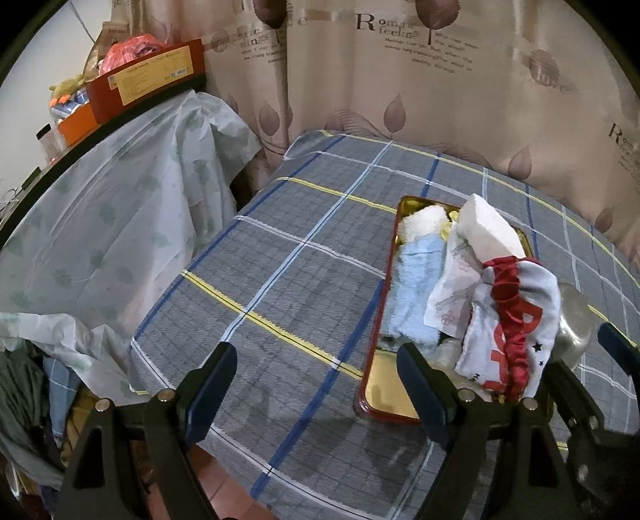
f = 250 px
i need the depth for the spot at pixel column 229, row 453 5.9 inches
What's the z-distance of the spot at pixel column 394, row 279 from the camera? 8.7 inches
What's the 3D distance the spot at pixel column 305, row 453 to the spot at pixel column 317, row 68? 23.0 inches
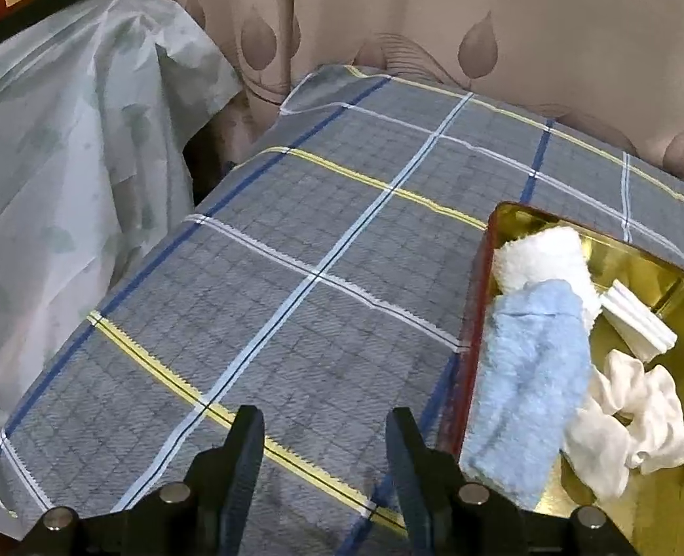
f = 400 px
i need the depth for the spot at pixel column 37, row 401 7.4 inches
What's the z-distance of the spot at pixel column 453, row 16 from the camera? 15.6 inches
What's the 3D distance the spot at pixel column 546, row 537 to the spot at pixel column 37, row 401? 10.5 inches
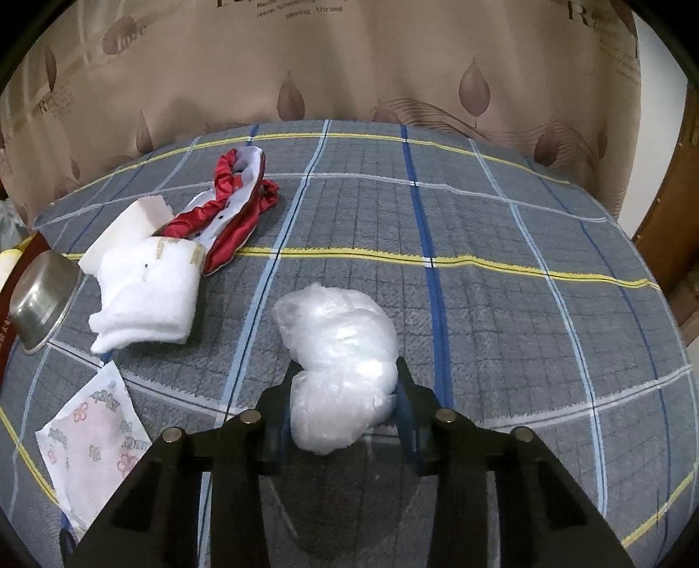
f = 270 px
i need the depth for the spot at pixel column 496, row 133 12.5 inches
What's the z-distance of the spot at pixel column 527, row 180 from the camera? 10.8 inches
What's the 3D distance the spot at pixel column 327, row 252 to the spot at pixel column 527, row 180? 11.7 inches
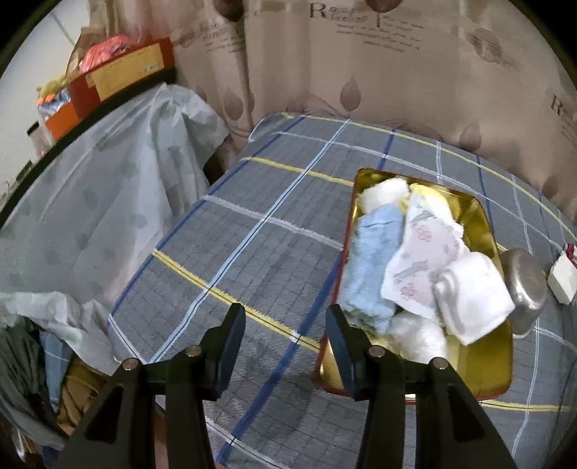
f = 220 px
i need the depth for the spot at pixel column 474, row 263 5.0 inches
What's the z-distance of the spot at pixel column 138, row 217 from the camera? 22.2 inches
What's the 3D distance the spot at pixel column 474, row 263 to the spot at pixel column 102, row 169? 29.4 inches
